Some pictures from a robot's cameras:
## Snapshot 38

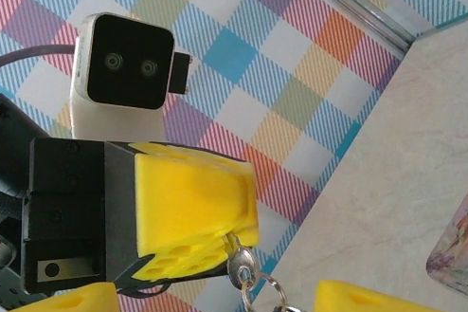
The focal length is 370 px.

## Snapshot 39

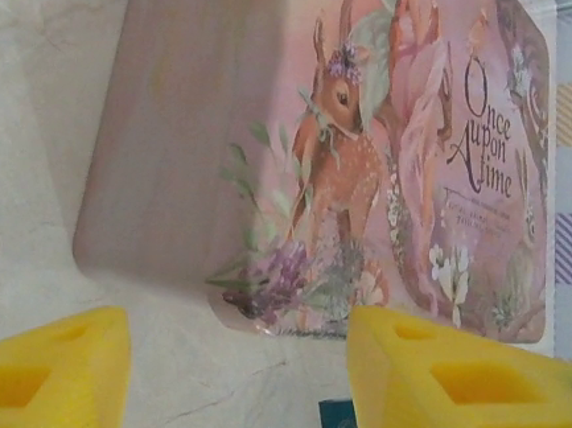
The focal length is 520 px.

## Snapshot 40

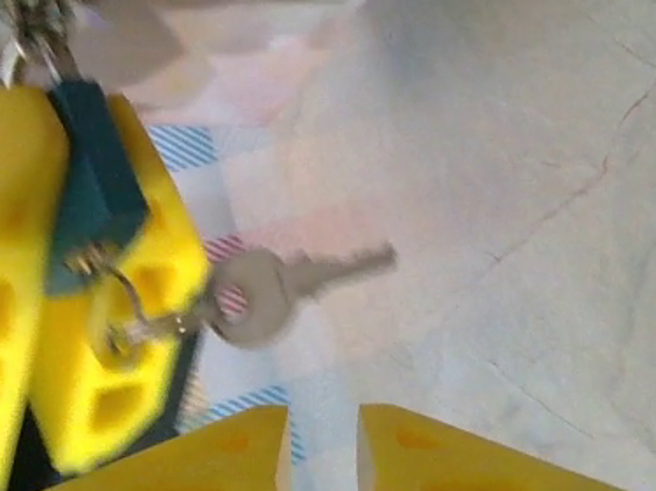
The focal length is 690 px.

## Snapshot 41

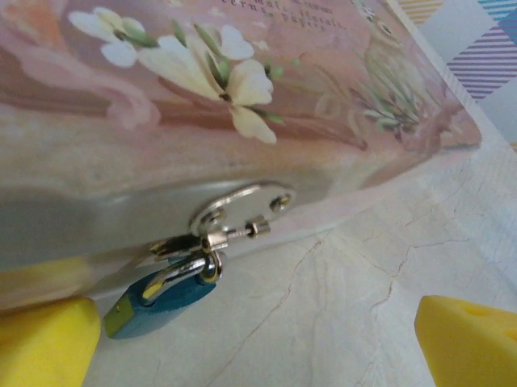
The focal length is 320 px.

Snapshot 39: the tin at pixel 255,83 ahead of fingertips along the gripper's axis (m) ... 0.059
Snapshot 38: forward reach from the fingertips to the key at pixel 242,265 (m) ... 0.024
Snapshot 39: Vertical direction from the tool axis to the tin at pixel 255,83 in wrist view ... up
